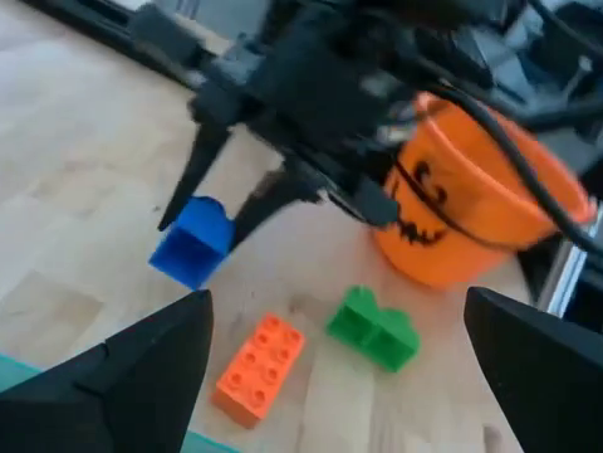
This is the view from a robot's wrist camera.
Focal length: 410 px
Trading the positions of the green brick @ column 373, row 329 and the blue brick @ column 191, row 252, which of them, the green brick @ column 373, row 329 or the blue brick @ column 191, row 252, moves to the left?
The green brick.
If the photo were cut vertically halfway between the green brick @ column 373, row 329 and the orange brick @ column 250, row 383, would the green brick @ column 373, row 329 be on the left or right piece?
Right.
